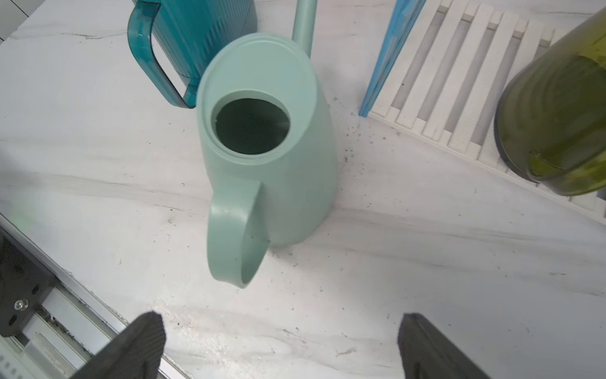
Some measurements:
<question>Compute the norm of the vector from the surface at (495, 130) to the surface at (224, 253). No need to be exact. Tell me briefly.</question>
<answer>The straight-line distance between the surface at (495, 130) and the surface at (224, 253) is 13 in.</answer>
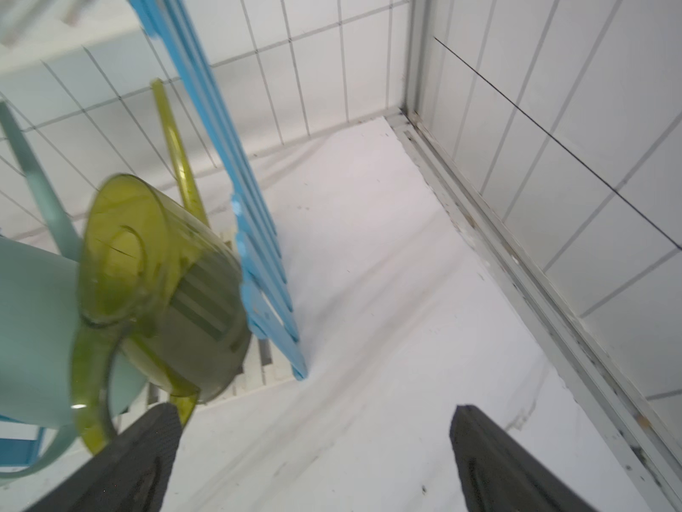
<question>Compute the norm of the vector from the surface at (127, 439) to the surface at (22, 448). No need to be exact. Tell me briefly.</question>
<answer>The straight-line distance between the surface at (127, 439) and the surface at (22, 448) is 14 in.</answer>
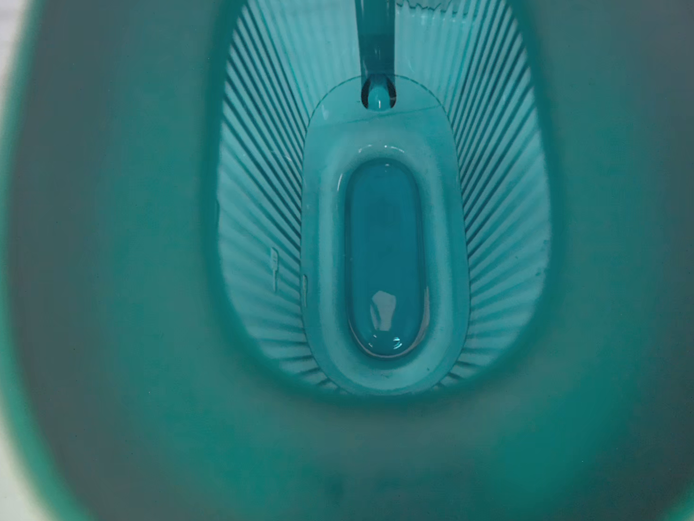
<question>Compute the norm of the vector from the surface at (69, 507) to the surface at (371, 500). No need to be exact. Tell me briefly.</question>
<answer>The straight-line distance between the surface at (69, 507) and the surface at (371, 500) is 2 in.</answer>
